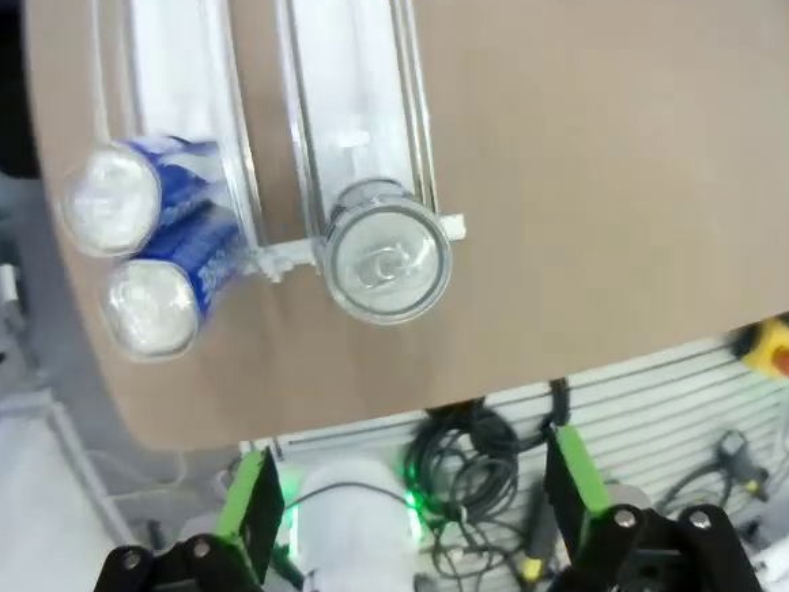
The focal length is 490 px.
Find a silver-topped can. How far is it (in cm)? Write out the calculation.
Pixel: (387, 253)
Edges: (326, 242), (450, 263)
Apparent size = sqrt((450 - 326)^2 + (263 - 242)^2) = 126 px
True size: about 5.4 cm
Distance = focal length * true size / apparent size = 490 * 5.4 / 126 = 21.0 cm
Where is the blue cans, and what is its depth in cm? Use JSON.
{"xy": [131, 248], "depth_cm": 19.5}
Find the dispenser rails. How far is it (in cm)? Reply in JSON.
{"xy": [350, 83], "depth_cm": 30.7}
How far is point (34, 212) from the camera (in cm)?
112.2
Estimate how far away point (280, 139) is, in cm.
31.7
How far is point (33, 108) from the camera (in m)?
0.280
